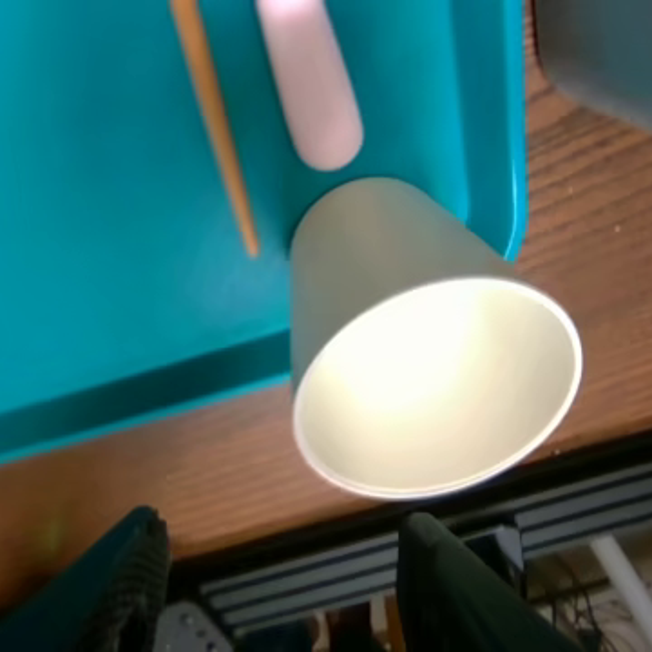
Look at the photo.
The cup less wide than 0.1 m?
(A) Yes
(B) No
A
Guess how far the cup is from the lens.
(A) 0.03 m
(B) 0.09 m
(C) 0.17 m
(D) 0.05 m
C
